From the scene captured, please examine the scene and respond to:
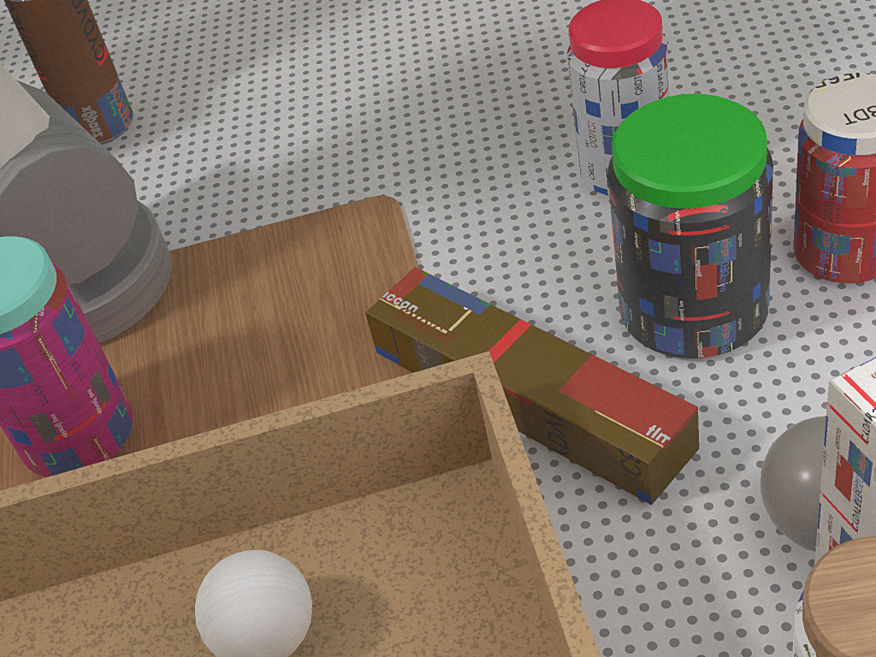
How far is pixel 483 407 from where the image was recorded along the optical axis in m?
0.668

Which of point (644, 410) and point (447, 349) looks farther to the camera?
point (447, 349)

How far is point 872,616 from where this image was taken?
50.0 cm

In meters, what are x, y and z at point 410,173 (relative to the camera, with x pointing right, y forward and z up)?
(-0.019, 0.909, 0.107)

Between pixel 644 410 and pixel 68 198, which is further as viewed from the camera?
pixel 68 198

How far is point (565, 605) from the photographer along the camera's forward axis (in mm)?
569

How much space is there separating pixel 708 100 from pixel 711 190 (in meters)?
0.069

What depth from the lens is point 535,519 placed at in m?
0.602

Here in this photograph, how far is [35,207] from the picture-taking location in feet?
2.502

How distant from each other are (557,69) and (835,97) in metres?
0.285

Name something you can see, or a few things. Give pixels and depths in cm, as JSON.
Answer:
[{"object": "jar", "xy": [692, 224], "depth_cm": 67.3}, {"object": "box", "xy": [544, 383], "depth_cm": 70.7}]

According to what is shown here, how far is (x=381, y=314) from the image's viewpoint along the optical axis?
76.3 centimetres

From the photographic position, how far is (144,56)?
106.4 cm

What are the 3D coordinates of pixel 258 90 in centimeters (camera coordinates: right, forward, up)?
(-13.6, 100.6, 18.1)

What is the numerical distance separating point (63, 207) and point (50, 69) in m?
0.205

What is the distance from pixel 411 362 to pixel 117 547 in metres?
0.194

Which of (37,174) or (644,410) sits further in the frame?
(37,174)

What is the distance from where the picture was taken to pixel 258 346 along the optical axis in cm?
81.3
